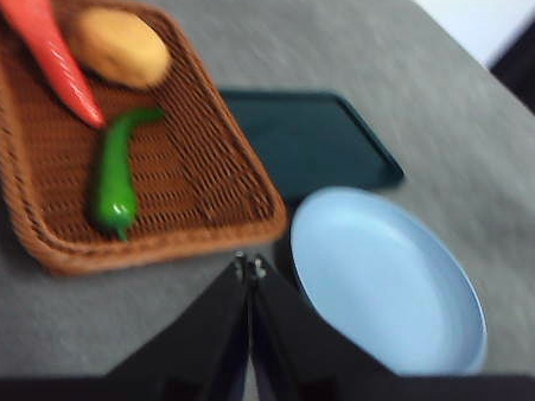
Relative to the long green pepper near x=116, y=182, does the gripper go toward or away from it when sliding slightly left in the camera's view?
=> Toward.
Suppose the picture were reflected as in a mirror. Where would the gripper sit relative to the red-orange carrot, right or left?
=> Left.
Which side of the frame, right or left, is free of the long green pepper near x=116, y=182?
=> Right.
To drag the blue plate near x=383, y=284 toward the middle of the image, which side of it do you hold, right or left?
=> Left.
